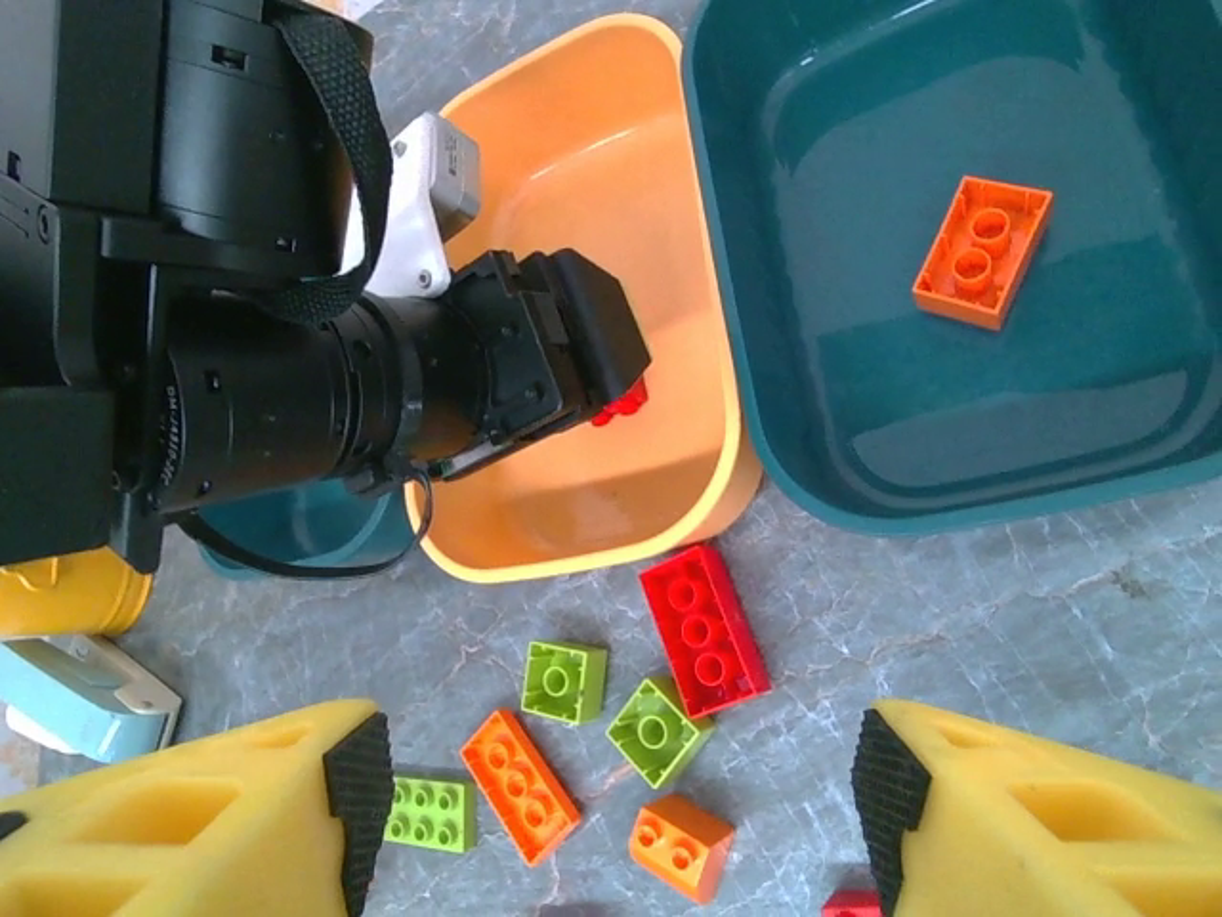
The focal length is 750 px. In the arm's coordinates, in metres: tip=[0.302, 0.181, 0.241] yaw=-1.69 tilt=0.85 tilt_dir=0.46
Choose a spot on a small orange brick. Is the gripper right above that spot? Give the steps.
Small orange brick: pixel (680, 841)
Going straight down, the gripper lands at: (933, 658)
Offset right in the picture ≈ -0.092 m
Offset up in the picture ≈ -0.069 m
Picture right, in the arm's axes = (cos(yaw), sin(yaw)) = (cos(-1.69), sin(-1.69)) = (-0.119, -0.993)
Picture up, in the arm's axes = (-sin(yaw), cos(yaw)) = (0.993, -0.119)
Move = offset right × picture right + offset up × picture up = -0.092 × (-0.119, -0.993) + (-0.069) × (0.993, -0.119) = (-0.058, 0.100) m
Goal = tip + move = (0.302, 0.181) + (-0.058, 0.100) = (0.244, 0.281) m
Length of the move = √((-0.058)² + 0.100²) = 0.116 m
Lined up (within 0.02 m)? 0.116 ≥ 0.02, so no
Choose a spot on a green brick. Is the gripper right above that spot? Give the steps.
Green brick: pixel (652, 730)
Going straight down, the gripper lands at: (933, 658)
Offset right in the picture ≈ -0.111 m
Offset up in the picture ≈ -0.031 m
Picture right, in the arm's axes = (cos(yaw), sin(yaw)) = (cos(-1.69), sin(-1.69)) = (-0.119, -0.993)
Picture up, in the arm's axes = (-sin(yaw), cos(yaw)) = (0.993, -0.119)
Move = offset right × picture right + offset up × picture up = -0.111 × (-0.119, -0.993) + (-0.031) × (0.993, -0.119) = (-0.018, 0.114) m
Goal = tip + move = (0.302, 0.181) + (-0.018, 0.114) = (0.284, 0.295) m
Length of the move = √((-0.018)² + 0.114²) = 0.115 m
Lined up (within 0.02 m)? 0.115 ≥ 0.02, so no
